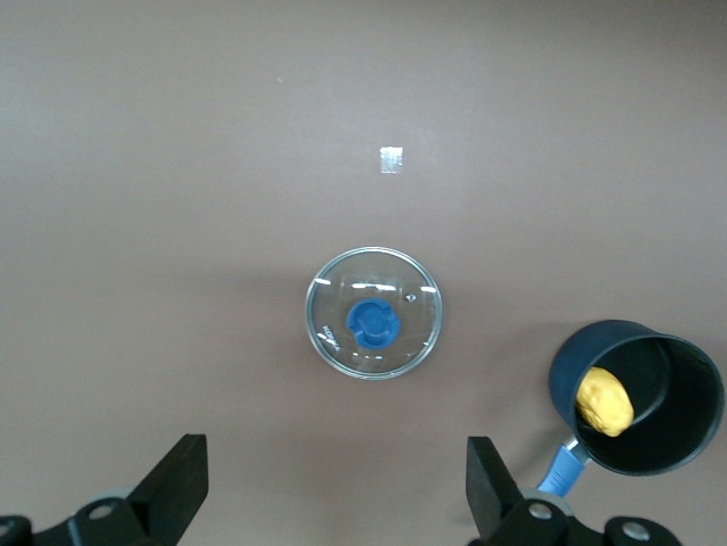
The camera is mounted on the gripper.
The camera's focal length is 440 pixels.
what's the side-to-side gap from the fingers to the lid near (375, 302)
I need it in millimetres. Answer in a sentence. -> My estimate is 19 mm to the right.
Does the blue knob near (375, 324) lie left or right of the jaws? Tell me briefly. -> Hmm, right.
How far must you still advance to be level with the lid near (375, 302), in millimetres? Tell me briefly. -> About 339 mm.
Give the along-axis distance from the fingertip plane to the blue knob near (375, 324). I need it in millimetres. Tell me briefly. -> 340 mm in the pointing direction.
